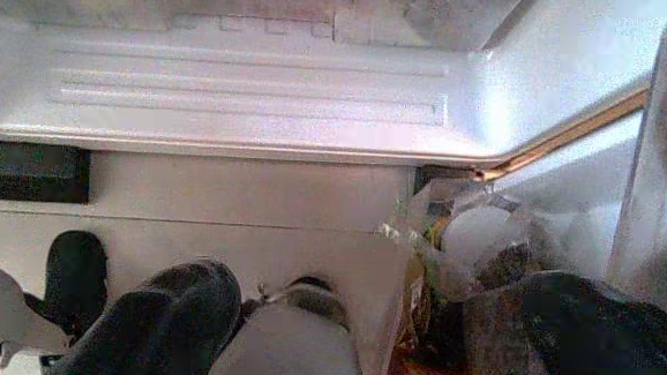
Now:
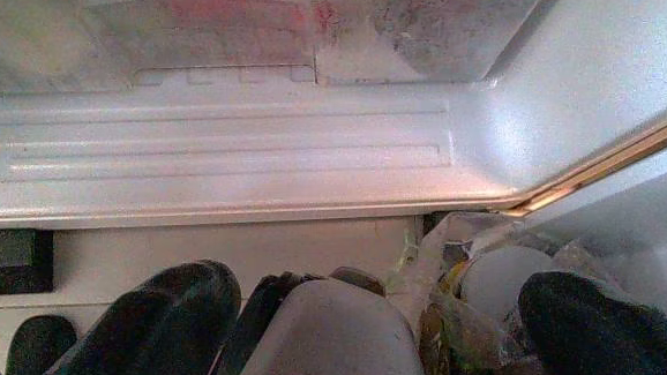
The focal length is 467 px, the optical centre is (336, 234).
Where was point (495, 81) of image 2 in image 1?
[491, 53]
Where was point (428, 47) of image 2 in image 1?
[433, 18]
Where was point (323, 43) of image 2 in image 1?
[342, 5]
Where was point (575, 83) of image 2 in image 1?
[552, 63]
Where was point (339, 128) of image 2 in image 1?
[350, 82]
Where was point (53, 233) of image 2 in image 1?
[91, 153]
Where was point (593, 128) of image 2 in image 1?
[561, 103]
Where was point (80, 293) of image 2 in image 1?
[112, 208]
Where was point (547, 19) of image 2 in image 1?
[537, 3]
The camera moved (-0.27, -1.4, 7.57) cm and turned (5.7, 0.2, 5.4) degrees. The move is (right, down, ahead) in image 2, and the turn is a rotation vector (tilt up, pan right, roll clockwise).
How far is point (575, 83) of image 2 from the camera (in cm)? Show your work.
In image 1: (552, 63)
Lens distortion: small
With the camera's turn undone = (552, 63) rotated by (-5.7, -0.2, -5.4) degrees = (529, 96)
Parallax in x = 529 − 575 = -46 px
Pixels from centre = 529 − 336 = 193 px
Depth = (focal length × move right − pixels from centre × move ahead) ÷ parallax = (467 × (-0.27) − 193 × 7.57) ÷ (-46) = (-126.09 − 1461.01) ÷ (-46) = -1587.1 ÷ (-46) = 34.5 cm
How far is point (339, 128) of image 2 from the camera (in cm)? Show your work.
In image 1: (350, 82)
Lens distortion: small
With the camera's turn undone = (350, 82) rotated by (-5.7, -0.2, -5.4) degrees = (336, 131)
Parallax in x = 336 − 339 = -3 px, too small to triangulate
Depth ≈ 45.3 cm
